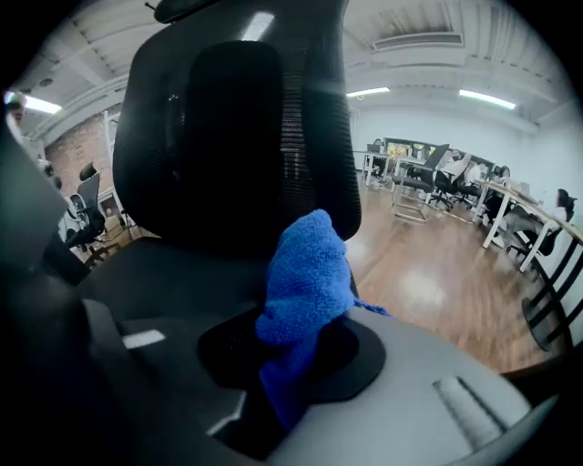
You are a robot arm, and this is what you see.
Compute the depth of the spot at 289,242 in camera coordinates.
3.6 inches.
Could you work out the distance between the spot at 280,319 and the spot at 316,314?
0.8 inches.
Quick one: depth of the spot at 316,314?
2.8 inches.
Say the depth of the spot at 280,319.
2.8 inches.
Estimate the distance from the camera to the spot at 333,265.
3.2 inches.
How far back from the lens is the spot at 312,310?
2.8 inches.
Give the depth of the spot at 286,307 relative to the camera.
3.0 inches.
